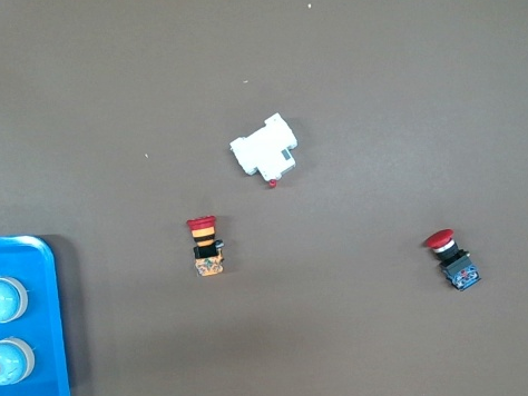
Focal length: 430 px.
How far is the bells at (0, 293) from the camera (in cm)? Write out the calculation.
True size: about 6.2 cm
Opposite edges: (0, 277), (0, 323)
Size in the image = 323 - 277 = 46 px
Distance = focal length * true size / size in the image = 430 * 6.2 / 46 = 58.0 cm
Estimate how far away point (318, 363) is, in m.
0.60
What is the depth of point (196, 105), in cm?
57.6
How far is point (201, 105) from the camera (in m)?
0.57
